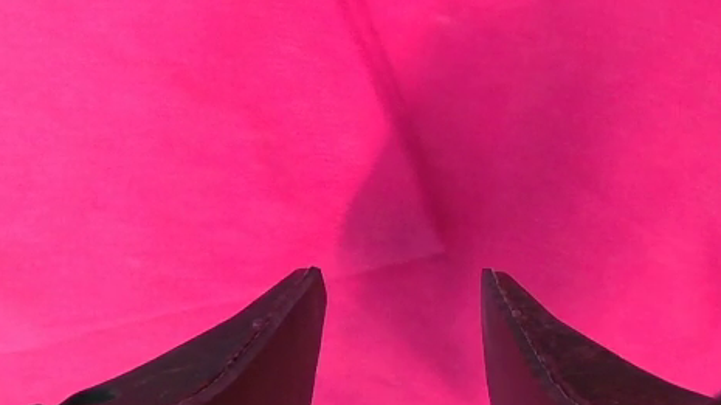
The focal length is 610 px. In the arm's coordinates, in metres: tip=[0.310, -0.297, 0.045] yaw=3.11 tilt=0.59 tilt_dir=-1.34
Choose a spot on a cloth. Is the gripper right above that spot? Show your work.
Cloth: at (600, 65)
Spot straight below the gripper: (418, 245)
Offset right in the image ≈ 0.046 m
Offset up in the image ≈ 0.049 m
Image right, in the arm's axes = (cos(yaw), sin(yaw)) = (cos(3.11), sin(3.11)) = (-1.000, 0.032)
Image up, in the arm's axes = (-sin(yaw), cos(yaw)) = (-0.032, -1.000)
Move = offset right × image right + offset up × image up = 0.046 × (-1.000, 0.032) + 0.049 × (-0.032, -1.000) = (-0.048, -0.048) m
New position = tip + move = (0.310, -0.297) + (-0.048, -0.048) = (0.262, -0.345) m
Distance to move = √((-0.048)² + (-0.048)²) = 0.068 m
Lined up (within 0.02 m)? 0.068 ≥ 0.02, so no
